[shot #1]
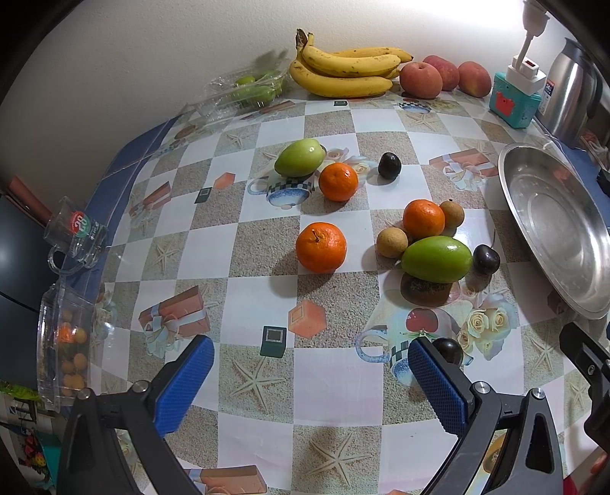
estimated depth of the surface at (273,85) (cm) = 30.3
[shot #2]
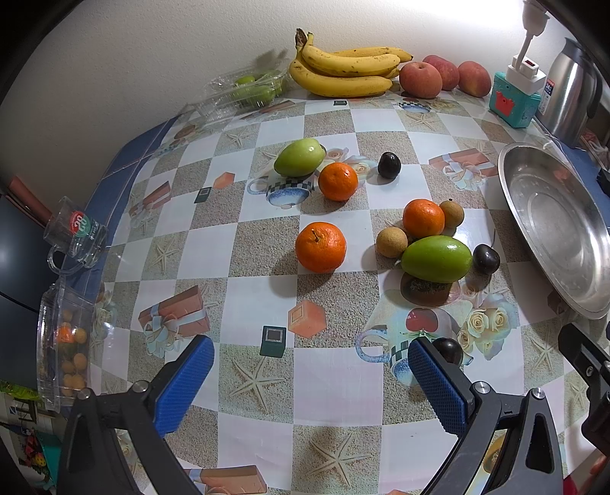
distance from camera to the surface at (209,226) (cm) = 24.4
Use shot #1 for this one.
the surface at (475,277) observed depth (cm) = 16.8
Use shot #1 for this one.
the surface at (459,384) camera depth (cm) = 6.4
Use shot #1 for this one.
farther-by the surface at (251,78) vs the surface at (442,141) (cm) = 11.9
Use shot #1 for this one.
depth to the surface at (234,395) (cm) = 16.7
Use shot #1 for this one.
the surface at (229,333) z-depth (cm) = 19.0
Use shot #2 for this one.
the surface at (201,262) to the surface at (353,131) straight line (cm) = 24.2
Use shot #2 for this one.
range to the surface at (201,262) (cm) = 22.6
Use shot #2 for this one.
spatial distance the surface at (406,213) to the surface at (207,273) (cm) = 19.4
